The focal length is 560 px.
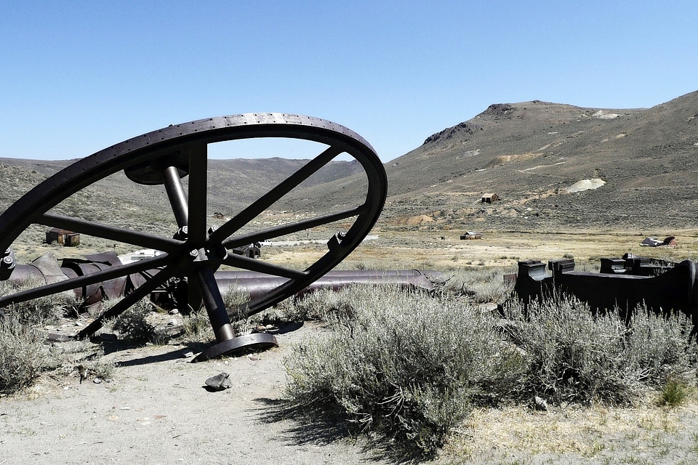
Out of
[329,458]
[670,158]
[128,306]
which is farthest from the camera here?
[670,158]

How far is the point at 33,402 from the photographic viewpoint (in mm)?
4492

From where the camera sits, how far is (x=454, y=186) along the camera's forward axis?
241 ft

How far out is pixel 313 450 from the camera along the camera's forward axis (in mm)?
3564

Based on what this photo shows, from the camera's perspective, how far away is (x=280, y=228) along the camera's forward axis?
660 cm

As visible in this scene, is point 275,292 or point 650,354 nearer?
point 650,354

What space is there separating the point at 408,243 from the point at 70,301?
25575mm

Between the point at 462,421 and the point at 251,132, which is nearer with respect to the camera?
the point at 462,421

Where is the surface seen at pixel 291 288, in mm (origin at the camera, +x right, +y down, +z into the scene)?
(-739, 720, 7211)

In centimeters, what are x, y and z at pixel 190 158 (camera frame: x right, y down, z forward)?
(-135, -63, 478)

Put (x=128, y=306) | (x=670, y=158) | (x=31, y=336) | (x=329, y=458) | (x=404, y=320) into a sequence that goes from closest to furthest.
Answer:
(x=329, y=458), (x=404, y=320), (x=31, y=336), (x=128, y=306), (x=670, y=158)

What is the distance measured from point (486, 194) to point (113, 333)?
183 ft

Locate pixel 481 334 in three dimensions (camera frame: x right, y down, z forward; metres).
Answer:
(1.00, 0.77, 4.23)

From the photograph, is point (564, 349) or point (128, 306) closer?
point (564, 349)

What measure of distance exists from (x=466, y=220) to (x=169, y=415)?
46780 mm

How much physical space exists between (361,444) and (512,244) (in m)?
28.3

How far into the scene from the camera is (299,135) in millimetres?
4785

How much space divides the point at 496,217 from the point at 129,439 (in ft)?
158

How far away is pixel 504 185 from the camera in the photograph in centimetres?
6481

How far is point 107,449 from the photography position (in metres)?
3.54

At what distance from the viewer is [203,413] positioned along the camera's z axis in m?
4.30

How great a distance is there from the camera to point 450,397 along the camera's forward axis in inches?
150

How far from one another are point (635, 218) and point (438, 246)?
20742 millimetres
